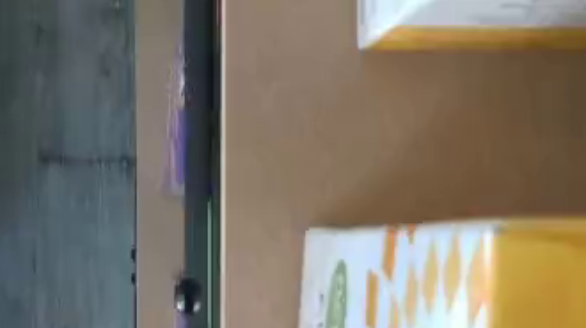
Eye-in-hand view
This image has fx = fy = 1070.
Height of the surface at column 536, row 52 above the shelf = 0.000 m
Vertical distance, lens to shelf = 0.229 m
